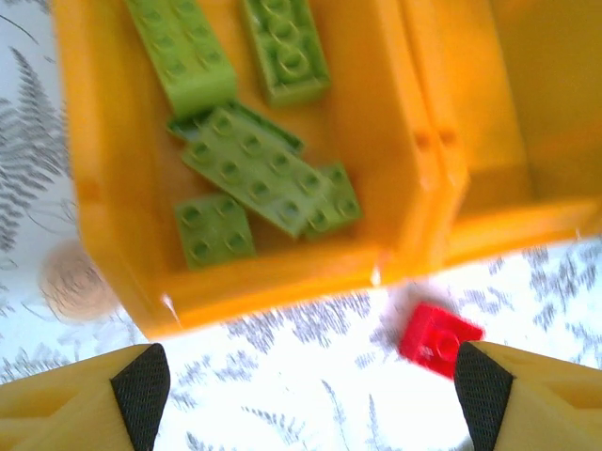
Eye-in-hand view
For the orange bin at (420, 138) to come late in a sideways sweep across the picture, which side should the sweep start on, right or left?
Left

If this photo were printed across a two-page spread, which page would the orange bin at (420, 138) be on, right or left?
Right

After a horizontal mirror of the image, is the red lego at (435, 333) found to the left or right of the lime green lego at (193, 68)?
Left

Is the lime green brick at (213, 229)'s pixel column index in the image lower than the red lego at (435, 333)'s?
Yes

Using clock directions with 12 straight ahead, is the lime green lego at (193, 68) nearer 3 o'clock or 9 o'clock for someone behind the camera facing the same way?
9 o'clock

